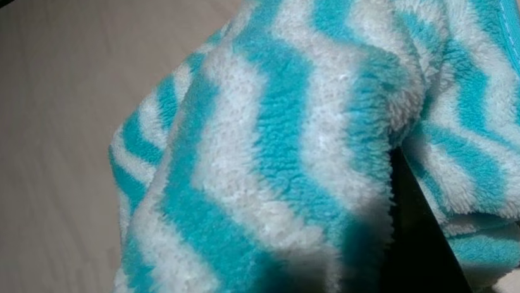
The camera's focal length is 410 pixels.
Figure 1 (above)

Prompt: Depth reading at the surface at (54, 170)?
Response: 298 mm

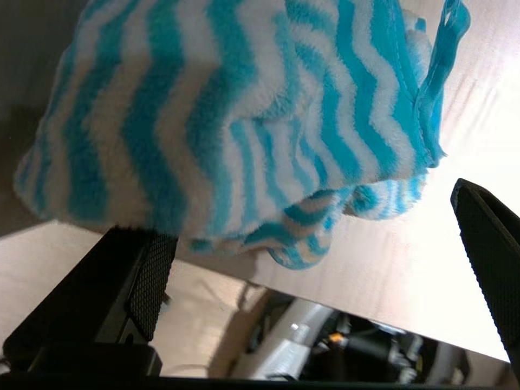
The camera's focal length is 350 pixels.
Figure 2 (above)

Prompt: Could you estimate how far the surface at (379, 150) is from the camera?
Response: 135 mm

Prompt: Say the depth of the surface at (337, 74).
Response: 130 mm

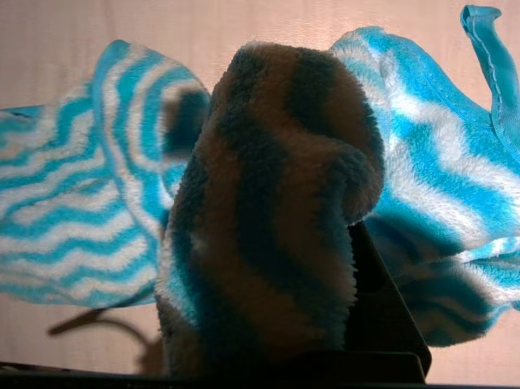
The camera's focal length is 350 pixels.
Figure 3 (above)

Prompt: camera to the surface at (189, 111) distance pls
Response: 197 mm

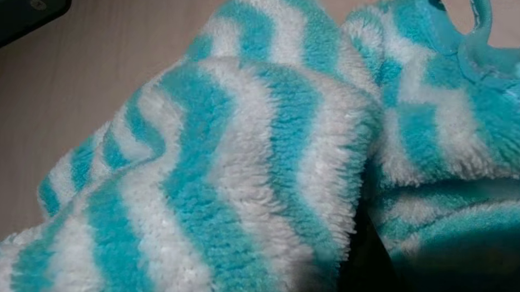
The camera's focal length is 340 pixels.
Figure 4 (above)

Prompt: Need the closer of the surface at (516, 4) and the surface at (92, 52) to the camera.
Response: the surface at (516, 4)

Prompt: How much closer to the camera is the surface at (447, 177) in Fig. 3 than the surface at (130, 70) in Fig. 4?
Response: 81 mm

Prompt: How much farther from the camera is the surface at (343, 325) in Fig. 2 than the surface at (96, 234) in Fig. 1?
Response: 570 mm

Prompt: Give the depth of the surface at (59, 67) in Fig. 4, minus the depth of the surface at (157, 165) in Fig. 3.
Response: 102 mm

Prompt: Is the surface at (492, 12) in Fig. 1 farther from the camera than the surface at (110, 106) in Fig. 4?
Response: nope

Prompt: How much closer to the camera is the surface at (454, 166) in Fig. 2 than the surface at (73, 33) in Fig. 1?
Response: 87 mm

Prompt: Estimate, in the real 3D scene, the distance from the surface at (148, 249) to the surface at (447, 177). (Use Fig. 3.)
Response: 172 mm

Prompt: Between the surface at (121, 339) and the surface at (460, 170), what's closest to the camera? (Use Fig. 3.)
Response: the surface at (460, 170)

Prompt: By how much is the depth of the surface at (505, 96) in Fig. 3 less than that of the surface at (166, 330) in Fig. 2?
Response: 832 mm

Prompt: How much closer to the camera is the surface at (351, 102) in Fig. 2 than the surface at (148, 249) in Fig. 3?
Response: 80 mm

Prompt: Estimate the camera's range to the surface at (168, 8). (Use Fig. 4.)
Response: 270 mm

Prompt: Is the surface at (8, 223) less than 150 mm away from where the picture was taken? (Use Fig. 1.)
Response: nope

